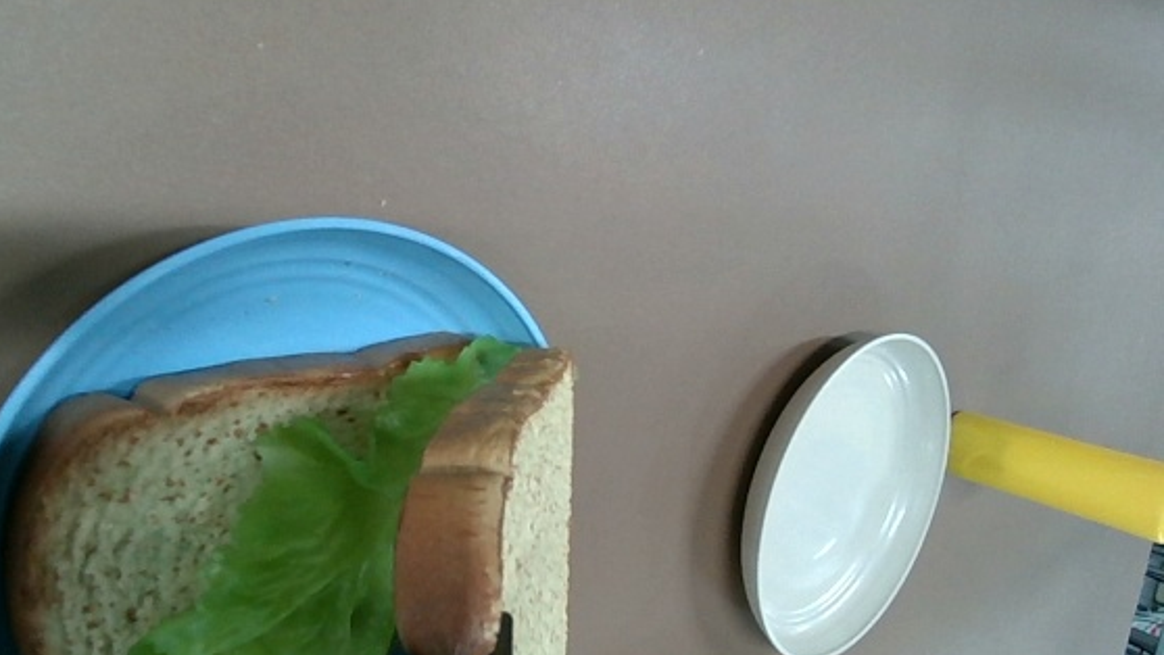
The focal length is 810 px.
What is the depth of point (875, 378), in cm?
47.7
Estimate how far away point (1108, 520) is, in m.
0.48
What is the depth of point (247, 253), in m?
0.23
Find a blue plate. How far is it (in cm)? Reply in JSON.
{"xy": [295, 286], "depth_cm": 24.6}
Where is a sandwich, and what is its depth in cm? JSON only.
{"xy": [230, 532], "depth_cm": 23.7}
